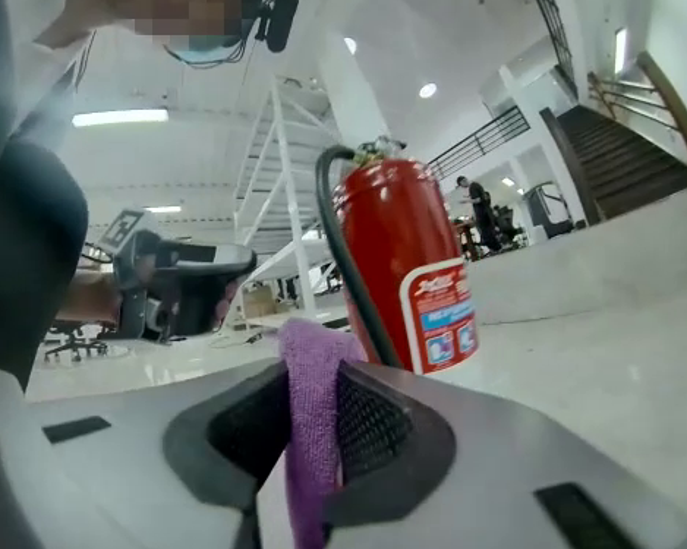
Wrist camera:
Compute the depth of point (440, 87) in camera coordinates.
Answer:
about 4689 millimetres
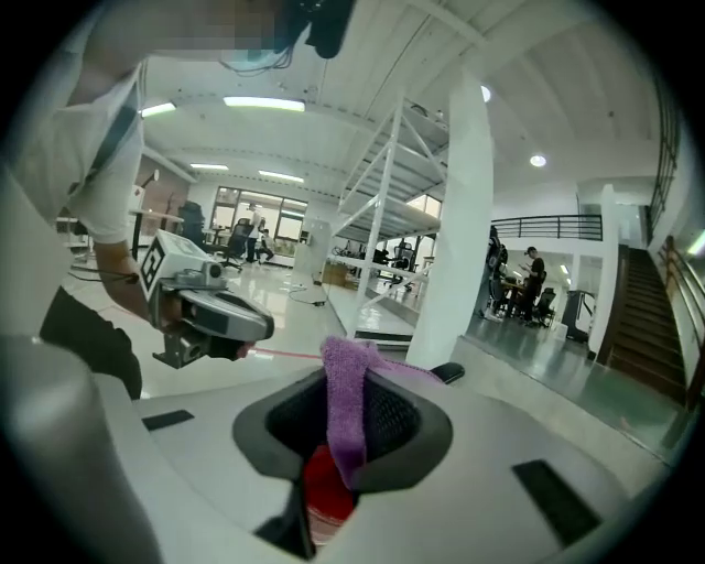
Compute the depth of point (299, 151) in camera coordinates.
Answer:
about 3023 millimetres
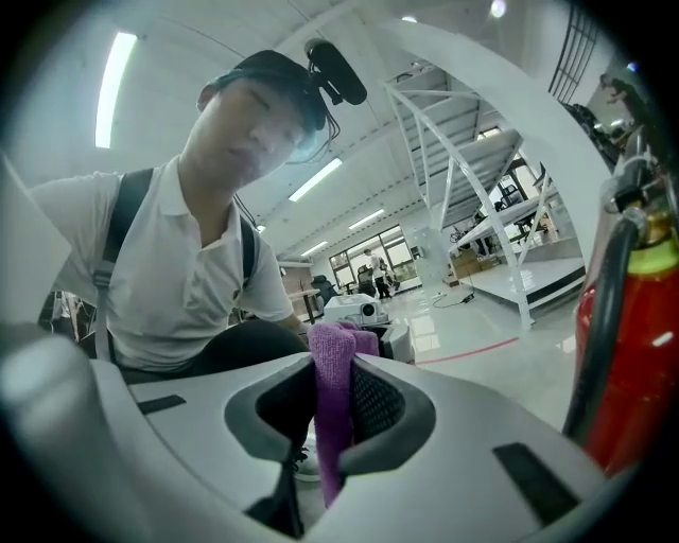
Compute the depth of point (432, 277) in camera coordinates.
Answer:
about 4582 millimetres
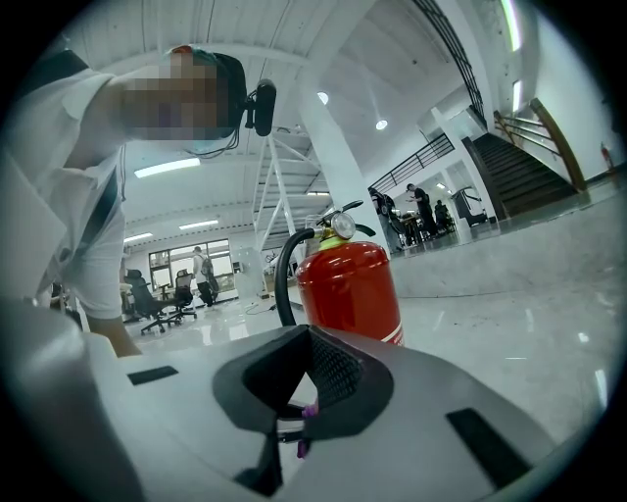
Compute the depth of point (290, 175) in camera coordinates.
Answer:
about 1493 millimetres
